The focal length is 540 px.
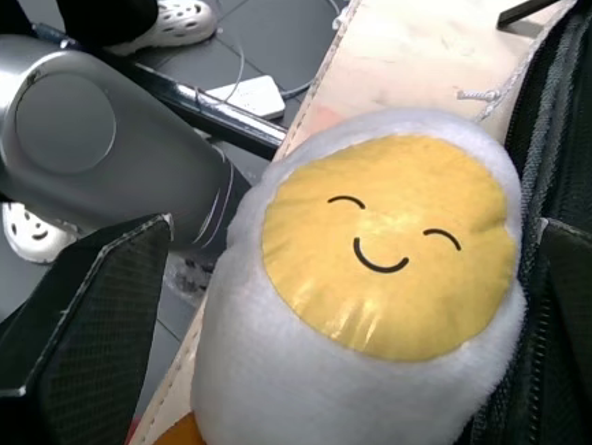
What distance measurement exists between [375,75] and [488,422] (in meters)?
0.12

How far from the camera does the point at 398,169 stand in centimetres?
10.2

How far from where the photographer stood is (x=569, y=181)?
0.390 feet

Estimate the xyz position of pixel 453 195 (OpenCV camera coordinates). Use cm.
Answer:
(2.9, -0.5, 9.8)

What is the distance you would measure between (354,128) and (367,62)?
78 mm

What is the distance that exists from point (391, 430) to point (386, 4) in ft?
0.51

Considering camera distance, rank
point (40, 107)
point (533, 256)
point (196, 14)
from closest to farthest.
1. point (533, 256)
2. point (40, 107)
3. point (196, 14)

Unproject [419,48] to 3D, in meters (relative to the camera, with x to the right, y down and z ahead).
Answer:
(0.043, -0.061, 0.182)

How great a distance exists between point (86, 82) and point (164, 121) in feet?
0.23

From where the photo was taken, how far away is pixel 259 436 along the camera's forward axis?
0.09 meters

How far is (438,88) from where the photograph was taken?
0.17 metres

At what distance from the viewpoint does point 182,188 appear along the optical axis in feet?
1.20

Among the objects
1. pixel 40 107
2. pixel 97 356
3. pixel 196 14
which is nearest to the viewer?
pixel 97 356

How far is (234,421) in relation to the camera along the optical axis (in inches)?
3.56

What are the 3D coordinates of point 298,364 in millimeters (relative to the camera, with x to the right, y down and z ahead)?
(0, 22, 85)

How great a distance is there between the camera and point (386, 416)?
85 millimetres

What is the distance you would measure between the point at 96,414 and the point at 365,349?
0.122 ft

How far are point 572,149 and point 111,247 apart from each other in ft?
0.34

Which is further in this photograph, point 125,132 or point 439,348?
point 125,132

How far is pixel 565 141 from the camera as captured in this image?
124 mm

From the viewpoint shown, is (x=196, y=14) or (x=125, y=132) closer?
(x=125, y=132)

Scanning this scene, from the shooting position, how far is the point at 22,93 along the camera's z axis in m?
0.26

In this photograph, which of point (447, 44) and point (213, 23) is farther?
point (213, 23)
